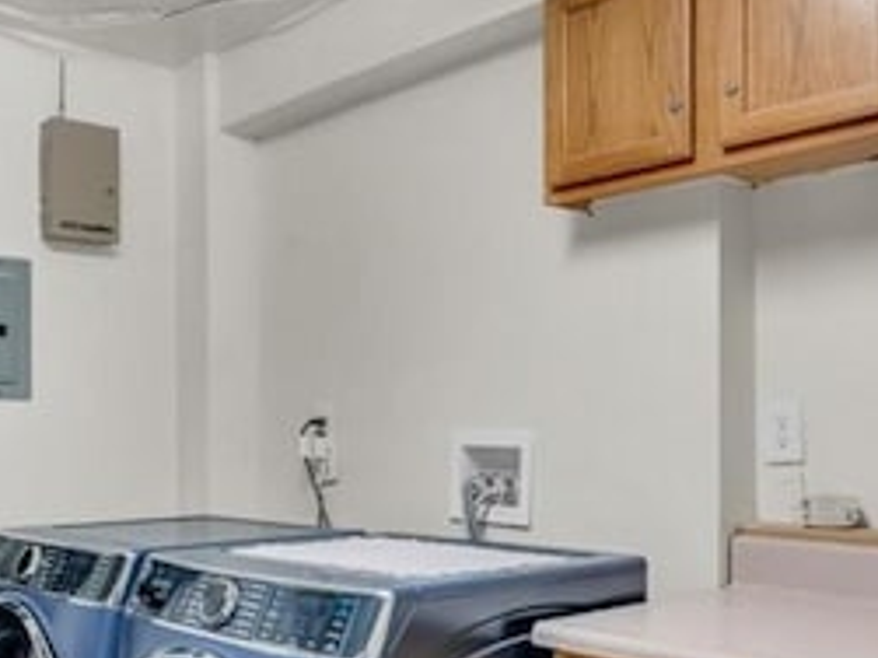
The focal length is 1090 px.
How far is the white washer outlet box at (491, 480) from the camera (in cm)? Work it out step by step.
Edge pixels: (494, 430), (494, 528)
Physical span ≈ 22.3 cm
Apparent span = 528 - 430 = 98 px
Depth = focal length · physical span / apparent span = 1090 · 22.3 / 98 = 248.0 cm
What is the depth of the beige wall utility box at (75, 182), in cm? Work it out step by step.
Edge pixels: (80, 119), (80, 248)
Physical span ≈ 35.7 cm
Apparent span = 248 - 119 = 129 px
Depth = focal length · physical span / apparent span = 1090 · 35.7 / 129 = 301.7 cm
